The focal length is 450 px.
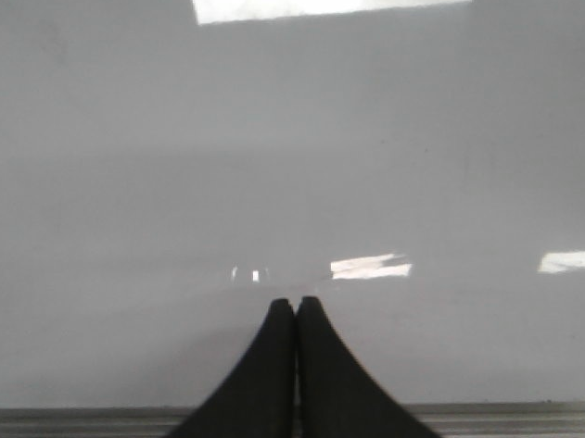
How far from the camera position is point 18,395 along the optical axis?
0.484ft

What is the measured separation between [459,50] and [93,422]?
0.167m

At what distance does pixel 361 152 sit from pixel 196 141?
5.5 centimetres

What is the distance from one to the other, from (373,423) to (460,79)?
4.85 inches

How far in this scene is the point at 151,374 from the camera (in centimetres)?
15.0

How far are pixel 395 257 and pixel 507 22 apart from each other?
87 millimetres

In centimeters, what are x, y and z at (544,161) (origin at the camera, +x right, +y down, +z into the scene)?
(8.4, -1.9, 15.1)

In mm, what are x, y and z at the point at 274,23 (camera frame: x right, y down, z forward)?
(-6, -65, 151)

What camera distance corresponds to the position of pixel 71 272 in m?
0.151

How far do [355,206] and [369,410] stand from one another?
90 millimetres

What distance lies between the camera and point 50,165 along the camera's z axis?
5.95 inches

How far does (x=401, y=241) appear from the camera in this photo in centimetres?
15.1

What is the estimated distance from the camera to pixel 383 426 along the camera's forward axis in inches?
2.50

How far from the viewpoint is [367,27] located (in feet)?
0.496

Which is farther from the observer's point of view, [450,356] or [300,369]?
[450,356]

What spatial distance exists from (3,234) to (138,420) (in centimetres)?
7.5

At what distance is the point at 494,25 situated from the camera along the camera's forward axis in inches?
5.95

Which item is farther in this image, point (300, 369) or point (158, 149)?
point (158, 149)

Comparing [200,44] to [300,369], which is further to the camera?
[200,44]

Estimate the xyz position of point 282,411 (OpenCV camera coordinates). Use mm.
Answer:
(-2, 29, 69)

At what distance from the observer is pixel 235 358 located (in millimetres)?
151
